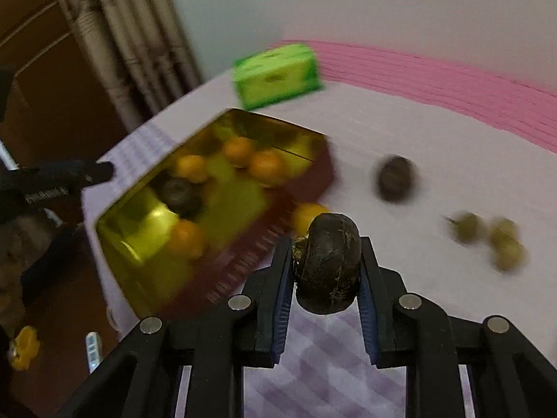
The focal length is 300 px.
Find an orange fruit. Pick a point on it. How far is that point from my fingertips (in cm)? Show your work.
Where the fingertips would meet: pixel (325, 251), depth ≈ 12.9 cm
Orange fruit: pixel (238, 150), depth ≈ 33.3 cm
Forward = object depth − fingertip depth = 33.3 − 12.9 = 20.4 cm
Right of the fingertips ≈ -9.9 cm
Down from the fingertips ≈ -5.9 cm
Total distance = √(forward² + right² + down²) = √(20.4² + (-9.9)² + (-5.9)²) = 23.4 cm
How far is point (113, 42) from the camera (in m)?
0.885
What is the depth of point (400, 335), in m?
0.068
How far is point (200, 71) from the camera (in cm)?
120.6
